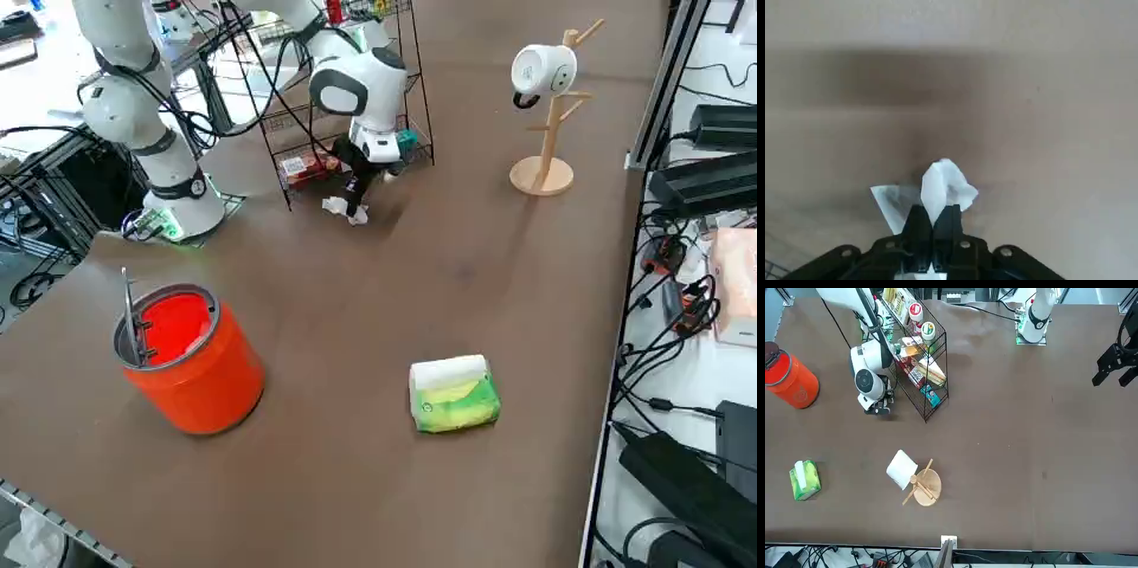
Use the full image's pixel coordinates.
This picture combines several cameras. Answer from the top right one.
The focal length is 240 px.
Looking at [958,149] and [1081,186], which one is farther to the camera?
[1081,186]

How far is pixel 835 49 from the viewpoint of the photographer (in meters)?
0.13

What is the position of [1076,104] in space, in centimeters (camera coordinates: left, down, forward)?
(-8.4, -2.4, 16.2)

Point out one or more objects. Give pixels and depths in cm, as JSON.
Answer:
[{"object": "white tissue", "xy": [944, 184], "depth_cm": 16.2}]

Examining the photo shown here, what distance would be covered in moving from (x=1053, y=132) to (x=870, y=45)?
12.9cm

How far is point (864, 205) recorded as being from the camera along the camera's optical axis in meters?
0.17

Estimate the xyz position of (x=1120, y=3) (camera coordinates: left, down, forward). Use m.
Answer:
(-0.097, -0.078, 0.138)

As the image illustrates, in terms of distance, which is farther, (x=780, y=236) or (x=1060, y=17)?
(x=780, y=236)

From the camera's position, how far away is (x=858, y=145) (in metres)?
0.15

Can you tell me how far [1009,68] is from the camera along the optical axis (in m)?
0.15

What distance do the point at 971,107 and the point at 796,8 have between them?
10.6 centimetres

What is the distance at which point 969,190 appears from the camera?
172 millimetres

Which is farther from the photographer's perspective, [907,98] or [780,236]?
[780,236]

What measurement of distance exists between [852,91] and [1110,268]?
0.29m

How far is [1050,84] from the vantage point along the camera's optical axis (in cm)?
15.4

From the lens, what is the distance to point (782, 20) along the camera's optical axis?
0.397 ft

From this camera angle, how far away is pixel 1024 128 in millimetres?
165

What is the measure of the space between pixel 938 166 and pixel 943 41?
76 millimetres
